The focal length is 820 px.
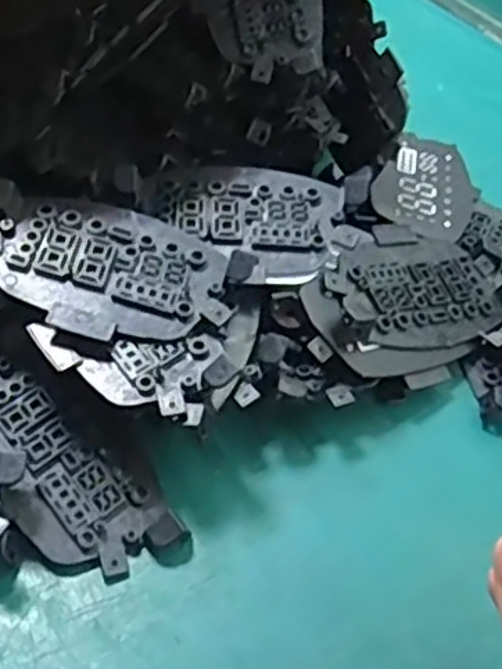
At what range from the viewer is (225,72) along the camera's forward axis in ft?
1.36

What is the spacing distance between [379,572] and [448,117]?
1.161ft

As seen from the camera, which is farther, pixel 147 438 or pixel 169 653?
pixel 147 438

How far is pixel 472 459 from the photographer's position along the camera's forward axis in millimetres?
380

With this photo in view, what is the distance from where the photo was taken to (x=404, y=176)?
1.634 feet

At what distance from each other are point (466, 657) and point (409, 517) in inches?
2.39

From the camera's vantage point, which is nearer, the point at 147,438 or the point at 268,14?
the point at 147,438

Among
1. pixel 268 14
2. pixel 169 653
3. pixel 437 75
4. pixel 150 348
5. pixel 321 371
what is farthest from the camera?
pixel 437 75

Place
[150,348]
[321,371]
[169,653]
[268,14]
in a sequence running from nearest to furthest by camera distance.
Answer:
[169,653] < [150,348] < [321,371] < [268,14]

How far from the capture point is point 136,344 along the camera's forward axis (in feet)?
1.13

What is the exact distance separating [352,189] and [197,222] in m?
0.08

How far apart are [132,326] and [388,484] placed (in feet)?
0.44

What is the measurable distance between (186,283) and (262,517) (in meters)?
0.11

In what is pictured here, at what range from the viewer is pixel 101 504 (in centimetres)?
34.4

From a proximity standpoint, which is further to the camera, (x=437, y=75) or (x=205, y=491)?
(x=437, y=75)

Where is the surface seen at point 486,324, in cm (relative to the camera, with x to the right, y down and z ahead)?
(12.1, -0.5, 42.2)

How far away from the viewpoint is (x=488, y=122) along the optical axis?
576mm

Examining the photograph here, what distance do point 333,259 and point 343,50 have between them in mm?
202

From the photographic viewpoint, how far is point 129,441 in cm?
36.4

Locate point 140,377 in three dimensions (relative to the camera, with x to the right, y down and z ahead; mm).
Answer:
(-46, 18, 338)

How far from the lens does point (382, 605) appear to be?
32.9 cm

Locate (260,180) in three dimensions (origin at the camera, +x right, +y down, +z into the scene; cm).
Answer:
(0.4, -7.7, 40.8)

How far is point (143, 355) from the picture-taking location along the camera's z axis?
0.34 m
